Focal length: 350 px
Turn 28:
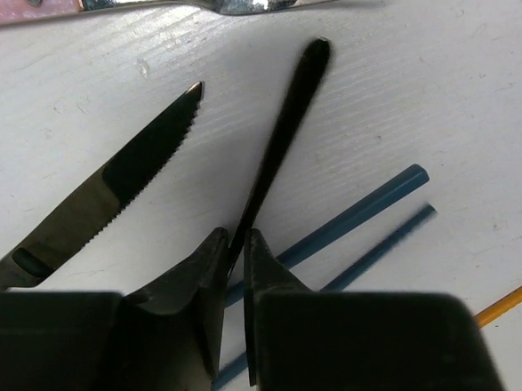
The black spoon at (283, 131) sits 132 mm from the camera.
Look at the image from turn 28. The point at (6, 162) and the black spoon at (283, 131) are 108 mm apart.
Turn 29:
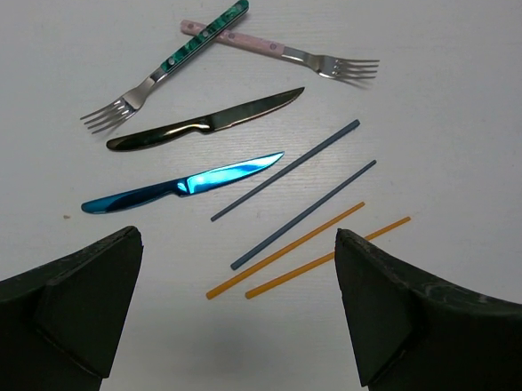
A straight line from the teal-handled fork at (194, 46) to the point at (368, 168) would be 223 mm long.
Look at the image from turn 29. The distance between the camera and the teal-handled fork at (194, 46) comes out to 363 mm.
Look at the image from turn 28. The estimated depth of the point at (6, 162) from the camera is 132 mm.
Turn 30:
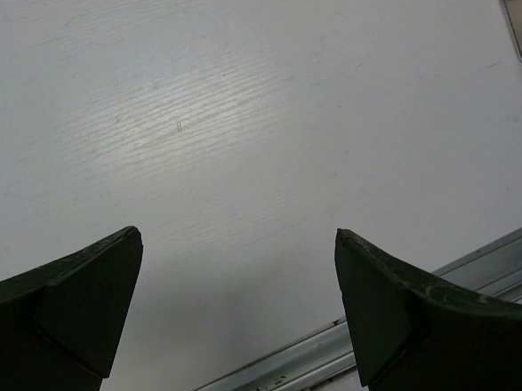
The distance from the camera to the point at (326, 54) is 306 mm.
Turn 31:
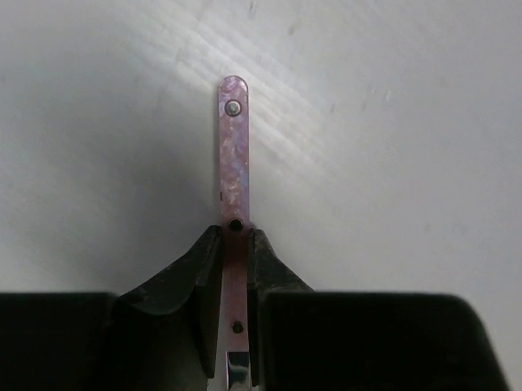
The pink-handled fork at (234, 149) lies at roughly 138 mm from the camera.
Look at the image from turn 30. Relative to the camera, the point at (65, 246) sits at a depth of 264 mm.
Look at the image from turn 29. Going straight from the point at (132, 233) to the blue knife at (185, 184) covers 227 mm.
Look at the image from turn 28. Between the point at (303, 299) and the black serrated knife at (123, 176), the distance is 118 mm.
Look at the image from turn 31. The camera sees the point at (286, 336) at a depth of 33 mm.
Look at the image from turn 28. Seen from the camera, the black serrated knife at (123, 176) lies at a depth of 136 mm.
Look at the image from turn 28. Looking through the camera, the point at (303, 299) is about 34 mm away.
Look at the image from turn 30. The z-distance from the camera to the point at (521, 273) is 342 mm.
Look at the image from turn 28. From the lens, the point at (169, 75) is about 122 mm away.
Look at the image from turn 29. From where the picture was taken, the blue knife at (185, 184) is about 362 mm away.
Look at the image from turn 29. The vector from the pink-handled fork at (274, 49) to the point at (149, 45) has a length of 136 mm.
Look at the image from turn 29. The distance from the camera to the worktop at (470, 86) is 388 mm.
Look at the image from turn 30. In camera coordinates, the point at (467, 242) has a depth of 332 mm.
